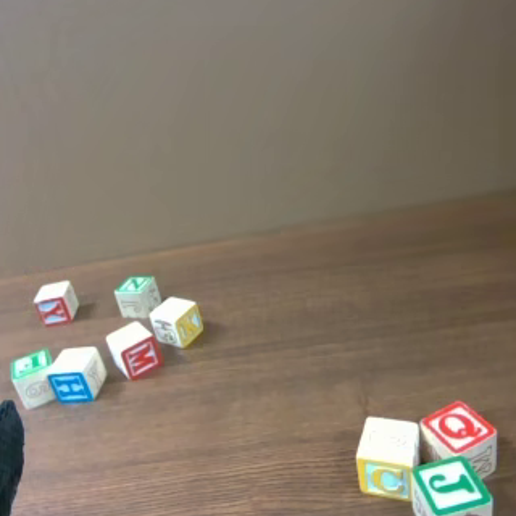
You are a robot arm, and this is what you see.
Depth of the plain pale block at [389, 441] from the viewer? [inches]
11.2 in
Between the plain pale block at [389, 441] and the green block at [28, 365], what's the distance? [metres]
0.284 m
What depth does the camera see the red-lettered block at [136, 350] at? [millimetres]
413 mm
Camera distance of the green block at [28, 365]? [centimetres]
40.8 cm
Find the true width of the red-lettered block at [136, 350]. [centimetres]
3.4 cm
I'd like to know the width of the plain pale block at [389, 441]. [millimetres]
32 mm
